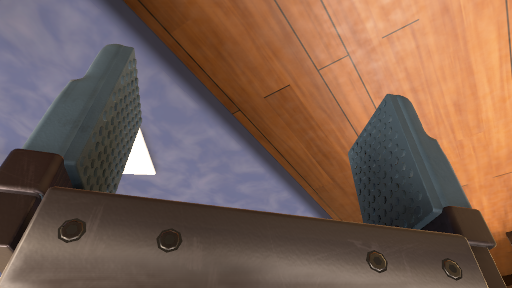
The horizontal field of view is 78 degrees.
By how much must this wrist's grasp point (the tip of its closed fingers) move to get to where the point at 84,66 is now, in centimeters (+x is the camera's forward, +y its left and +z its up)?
(26.2, 21.4, 8.1)

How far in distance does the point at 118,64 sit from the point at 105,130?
2.4 cm

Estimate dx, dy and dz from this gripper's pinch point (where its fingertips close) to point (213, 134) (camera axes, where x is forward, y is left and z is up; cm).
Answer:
(34.9, 6.5, 0.0)

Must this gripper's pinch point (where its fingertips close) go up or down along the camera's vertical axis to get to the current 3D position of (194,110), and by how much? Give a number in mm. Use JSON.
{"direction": "up", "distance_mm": 32}

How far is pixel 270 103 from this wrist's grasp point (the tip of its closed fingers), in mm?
1289

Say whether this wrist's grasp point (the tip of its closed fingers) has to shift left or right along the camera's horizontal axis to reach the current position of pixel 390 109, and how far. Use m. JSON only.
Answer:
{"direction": "right", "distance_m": 0.050}

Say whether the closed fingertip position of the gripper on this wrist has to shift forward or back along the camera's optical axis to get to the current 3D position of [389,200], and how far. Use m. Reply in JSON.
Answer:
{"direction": "back", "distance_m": 0.020}

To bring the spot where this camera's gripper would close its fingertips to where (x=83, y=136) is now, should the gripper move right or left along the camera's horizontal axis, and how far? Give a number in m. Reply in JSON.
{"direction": "left", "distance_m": 0.045}

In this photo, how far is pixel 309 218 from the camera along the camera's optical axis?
0.071m

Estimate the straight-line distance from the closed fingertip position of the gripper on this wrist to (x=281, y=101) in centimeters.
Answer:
128.4

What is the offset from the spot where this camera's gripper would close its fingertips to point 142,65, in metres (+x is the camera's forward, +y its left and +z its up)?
(0.260, 0.141, 0.082)

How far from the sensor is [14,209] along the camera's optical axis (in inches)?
2.60

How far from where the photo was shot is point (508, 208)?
2.033 meters

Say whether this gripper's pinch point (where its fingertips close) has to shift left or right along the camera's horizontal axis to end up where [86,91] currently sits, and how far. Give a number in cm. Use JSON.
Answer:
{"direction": "left", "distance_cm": 4.9}

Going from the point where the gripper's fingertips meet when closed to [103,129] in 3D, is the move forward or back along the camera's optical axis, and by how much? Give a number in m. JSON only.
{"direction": "back", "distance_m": 0.041}

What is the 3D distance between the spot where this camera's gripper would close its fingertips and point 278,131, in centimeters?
141.2

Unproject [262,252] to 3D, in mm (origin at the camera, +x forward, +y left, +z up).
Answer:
(63, -1, -22)

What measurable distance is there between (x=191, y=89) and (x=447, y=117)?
141.7 cm

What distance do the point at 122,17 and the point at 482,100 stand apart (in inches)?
60.42

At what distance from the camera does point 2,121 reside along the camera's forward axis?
46.4 centimetres
